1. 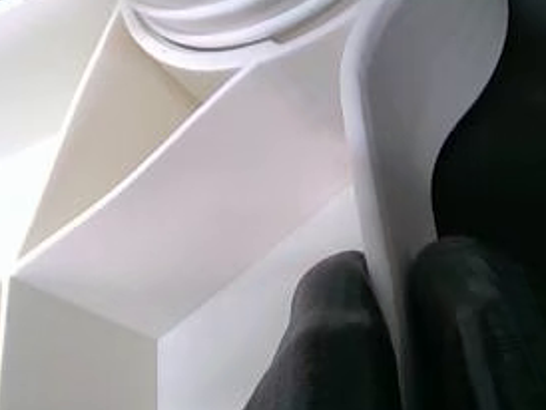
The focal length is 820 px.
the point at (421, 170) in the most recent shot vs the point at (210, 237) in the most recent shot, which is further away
the point at (210, 237) in the most recent shot
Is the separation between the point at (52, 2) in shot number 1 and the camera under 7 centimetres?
no
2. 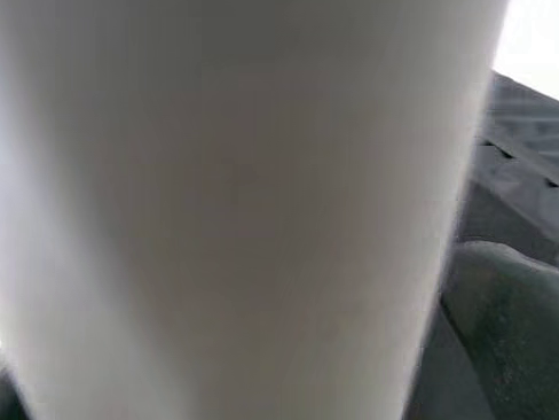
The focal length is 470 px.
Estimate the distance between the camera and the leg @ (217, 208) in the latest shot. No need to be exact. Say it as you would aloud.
six centimetres
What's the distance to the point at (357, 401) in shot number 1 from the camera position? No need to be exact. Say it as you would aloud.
seven centimetres
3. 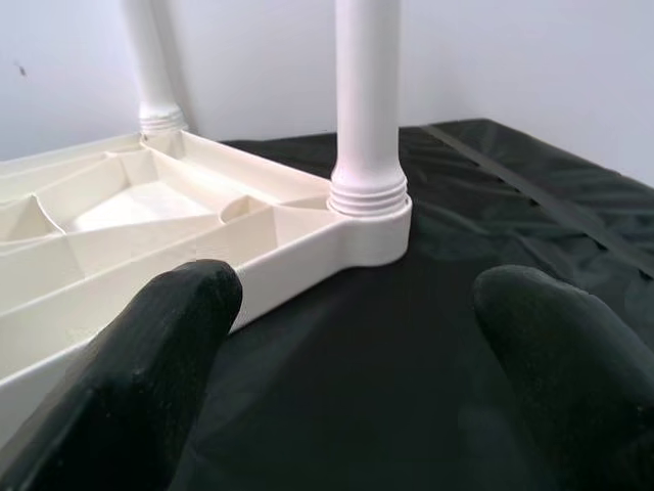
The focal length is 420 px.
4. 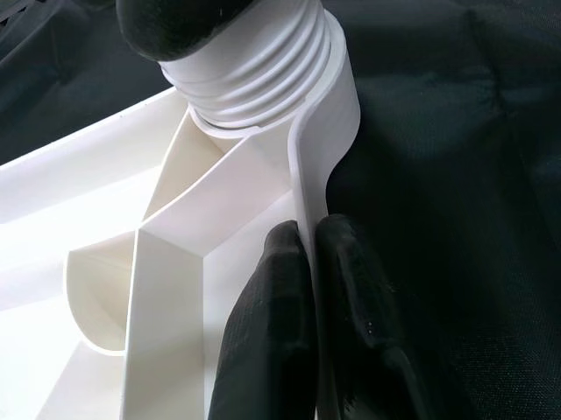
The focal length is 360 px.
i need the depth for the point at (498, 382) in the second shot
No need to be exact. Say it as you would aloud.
seven centimetres
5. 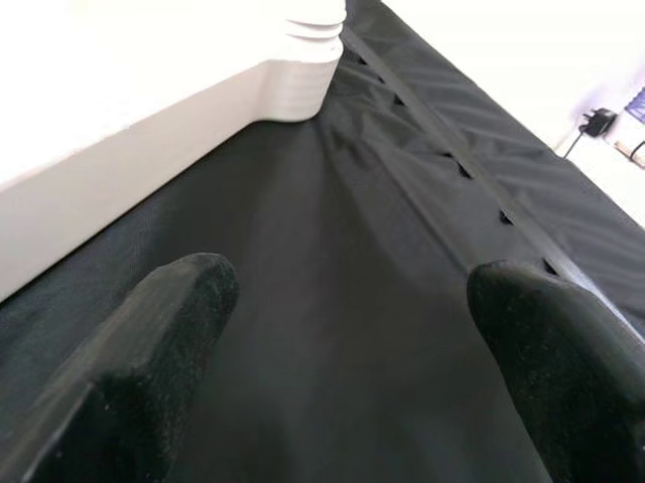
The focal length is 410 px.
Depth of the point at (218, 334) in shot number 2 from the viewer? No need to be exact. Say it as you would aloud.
six centimetres
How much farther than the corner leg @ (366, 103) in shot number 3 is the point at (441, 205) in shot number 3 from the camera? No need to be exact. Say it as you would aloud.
nine centimetres
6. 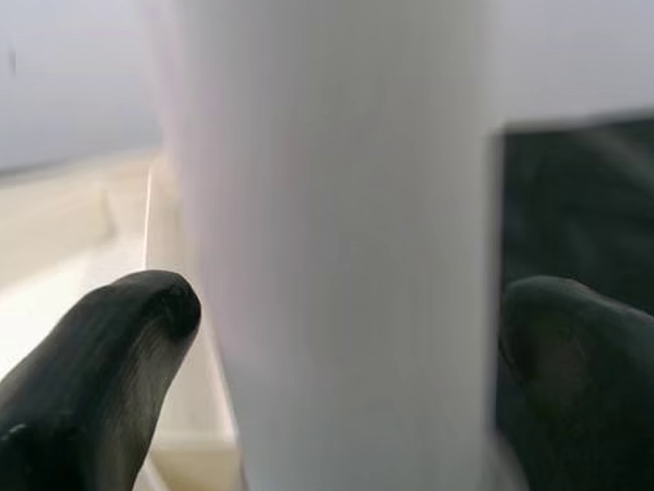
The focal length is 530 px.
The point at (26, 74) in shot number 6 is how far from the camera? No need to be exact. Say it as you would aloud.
forty-four centimetres
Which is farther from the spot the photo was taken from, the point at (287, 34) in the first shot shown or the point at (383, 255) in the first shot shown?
the point at (287, 34) in the first shot shown
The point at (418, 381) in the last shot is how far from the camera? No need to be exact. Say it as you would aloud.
eight centimetres
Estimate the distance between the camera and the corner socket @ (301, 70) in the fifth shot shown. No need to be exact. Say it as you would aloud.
nineteen centimetres
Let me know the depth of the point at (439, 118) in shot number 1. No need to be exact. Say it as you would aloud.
thirteen centimetres
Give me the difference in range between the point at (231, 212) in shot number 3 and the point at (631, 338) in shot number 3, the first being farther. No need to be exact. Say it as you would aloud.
twenty-two centimetres
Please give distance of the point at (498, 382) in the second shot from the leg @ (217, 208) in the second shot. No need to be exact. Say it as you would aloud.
five centimetres
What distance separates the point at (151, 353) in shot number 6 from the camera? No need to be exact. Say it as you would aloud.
eight centimetres
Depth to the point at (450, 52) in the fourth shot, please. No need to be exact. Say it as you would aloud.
thirteen centimetres
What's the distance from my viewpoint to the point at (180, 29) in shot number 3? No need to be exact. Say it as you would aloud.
forty-six centimetres
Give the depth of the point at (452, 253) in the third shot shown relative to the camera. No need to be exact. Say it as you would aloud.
twenty-six centimetres
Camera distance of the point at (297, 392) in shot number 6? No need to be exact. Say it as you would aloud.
eight centimetres
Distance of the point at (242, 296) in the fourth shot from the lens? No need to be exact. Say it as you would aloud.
seven centimetres
